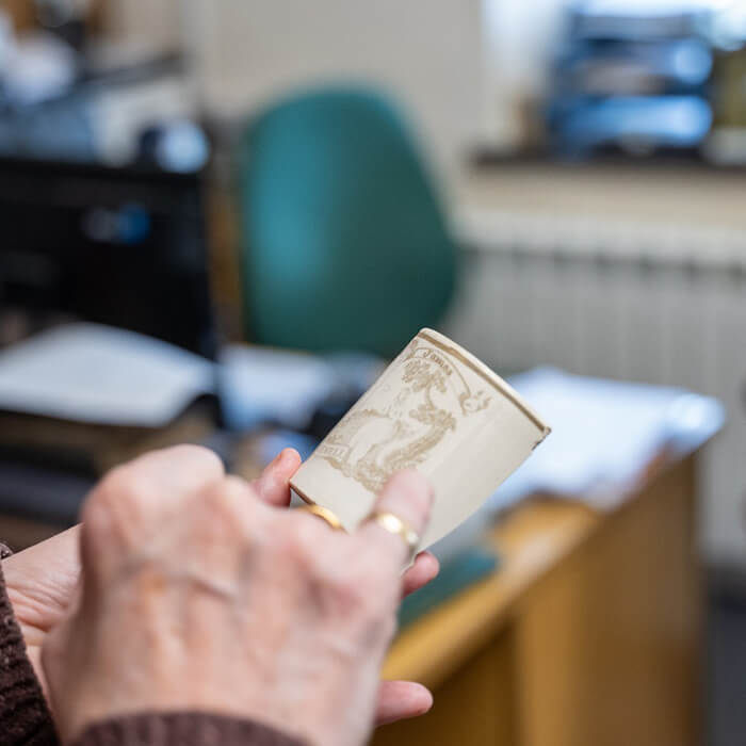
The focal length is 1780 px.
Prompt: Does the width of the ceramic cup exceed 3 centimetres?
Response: yes

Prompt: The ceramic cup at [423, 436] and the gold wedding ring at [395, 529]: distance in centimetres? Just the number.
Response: 6.9

